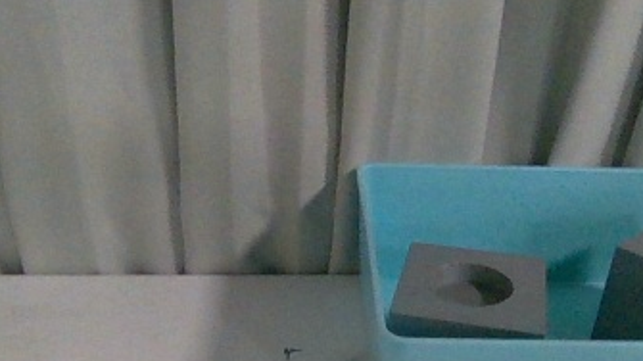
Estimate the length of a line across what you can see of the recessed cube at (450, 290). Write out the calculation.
True size: about 9.2 cm
Edge pixels: (396, 290), (546, 290)
Size in the image = 546 - 396 = 150 px
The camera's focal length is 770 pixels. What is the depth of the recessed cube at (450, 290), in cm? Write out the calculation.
Distance = focal length * true size / size in the image = 770 * 9.2 / 150 = 47.2 cm
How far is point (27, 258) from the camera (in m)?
0.64
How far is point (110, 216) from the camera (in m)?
0.62
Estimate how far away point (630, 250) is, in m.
0.52
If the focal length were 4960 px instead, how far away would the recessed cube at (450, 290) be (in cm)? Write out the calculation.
Distance = focal length * true size / size in the image = 4960 * 9.2 / 150 = 304.2 cm
